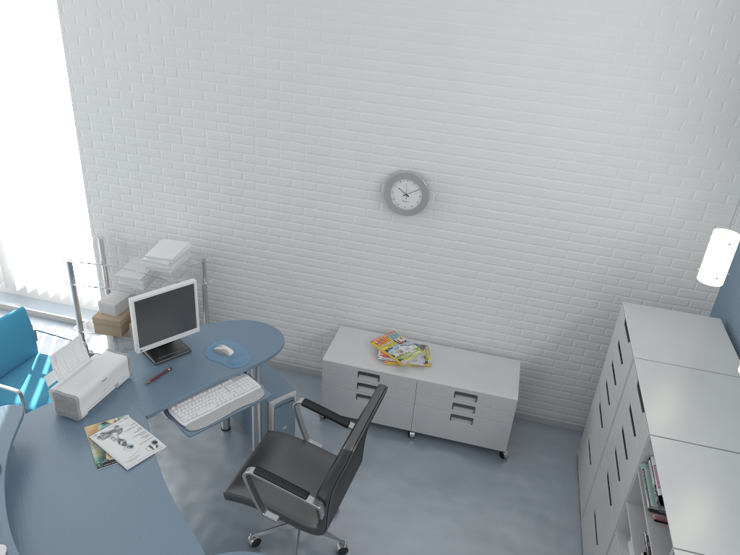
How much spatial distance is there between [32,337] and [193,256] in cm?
110

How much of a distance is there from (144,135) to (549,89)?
255cm

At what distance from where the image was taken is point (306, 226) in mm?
4200

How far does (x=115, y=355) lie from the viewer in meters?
3.26

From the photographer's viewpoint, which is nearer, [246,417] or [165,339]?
[165,339]

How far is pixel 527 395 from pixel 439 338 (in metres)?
0.72

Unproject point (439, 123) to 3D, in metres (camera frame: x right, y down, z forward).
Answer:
(0.40, -0.89, 3.69)

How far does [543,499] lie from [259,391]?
1808mm

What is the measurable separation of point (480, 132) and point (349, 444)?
1.93 metres

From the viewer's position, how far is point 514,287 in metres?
4.03

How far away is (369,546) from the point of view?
3.42m

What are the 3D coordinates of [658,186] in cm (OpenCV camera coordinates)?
(160, -50, 355)

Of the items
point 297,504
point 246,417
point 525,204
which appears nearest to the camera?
point 297,504

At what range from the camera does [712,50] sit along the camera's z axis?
10.5 ft

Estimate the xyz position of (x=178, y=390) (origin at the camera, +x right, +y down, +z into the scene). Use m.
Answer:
(-0.98, 0.58, 3.27)

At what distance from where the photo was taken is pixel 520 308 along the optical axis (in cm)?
409

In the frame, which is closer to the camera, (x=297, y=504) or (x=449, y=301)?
(x=297, y=504)

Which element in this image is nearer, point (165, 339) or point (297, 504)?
point (297, 504)

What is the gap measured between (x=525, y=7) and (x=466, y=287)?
1679 mm

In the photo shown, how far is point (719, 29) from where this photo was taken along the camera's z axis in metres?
3.15

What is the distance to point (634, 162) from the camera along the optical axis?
3.52 metres

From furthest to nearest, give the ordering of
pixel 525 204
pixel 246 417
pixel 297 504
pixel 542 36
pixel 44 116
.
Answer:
pixel 44 116 > pixel 246 417 > pixel 525 204 > pixel 542 36 > pixel 297 504

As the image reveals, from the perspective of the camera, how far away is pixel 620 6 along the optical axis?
3.21 m
